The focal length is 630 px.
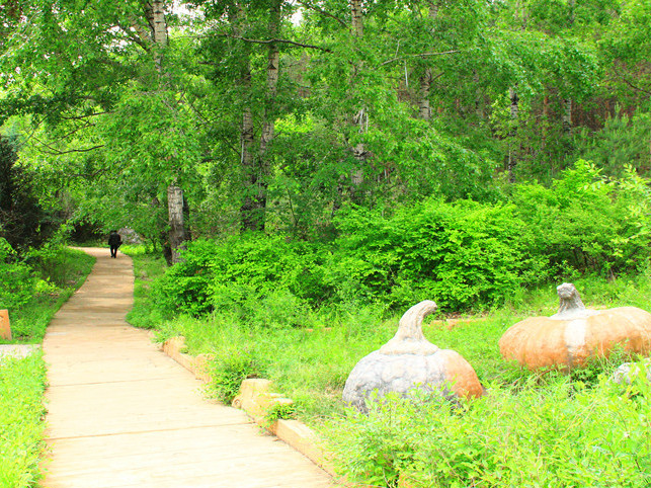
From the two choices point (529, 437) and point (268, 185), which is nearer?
point (529, 437)

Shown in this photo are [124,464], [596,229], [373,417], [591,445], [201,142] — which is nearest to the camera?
[591,445]

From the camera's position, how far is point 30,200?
17.4 meters

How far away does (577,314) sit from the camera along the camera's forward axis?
5774 millimetres

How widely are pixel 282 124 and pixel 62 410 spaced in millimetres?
13582

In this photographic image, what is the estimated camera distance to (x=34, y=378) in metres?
6.22

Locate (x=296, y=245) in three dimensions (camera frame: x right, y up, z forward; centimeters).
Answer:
(-56, -3, 1177)

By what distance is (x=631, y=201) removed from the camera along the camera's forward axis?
988cm

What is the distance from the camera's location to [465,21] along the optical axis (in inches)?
493

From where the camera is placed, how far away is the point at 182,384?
706 centimetres

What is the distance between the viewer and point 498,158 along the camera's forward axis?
16885mm

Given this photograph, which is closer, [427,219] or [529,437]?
[529,437]

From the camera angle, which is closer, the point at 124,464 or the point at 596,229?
the point at 124,464

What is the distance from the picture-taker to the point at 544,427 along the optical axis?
2.97 m

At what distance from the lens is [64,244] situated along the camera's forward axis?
2207 cm

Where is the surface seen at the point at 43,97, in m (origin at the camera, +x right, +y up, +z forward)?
(-6.47, 3.35, 13.94)

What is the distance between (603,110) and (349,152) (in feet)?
40.2

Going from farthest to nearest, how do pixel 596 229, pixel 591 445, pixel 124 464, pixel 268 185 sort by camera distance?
1. pixel 268 185
2. pixel 596 229
3. pixel 124 464
4. pixel 591 445

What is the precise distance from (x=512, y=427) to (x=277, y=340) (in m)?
4.64

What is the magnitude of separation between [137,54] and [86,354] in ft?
23.8

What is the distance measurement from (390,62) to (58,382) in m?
9.55

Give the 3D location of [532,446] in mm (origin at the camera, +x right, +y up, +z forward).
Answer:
(911, -898, 2863)

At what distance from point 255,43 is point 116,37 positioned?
115 inches
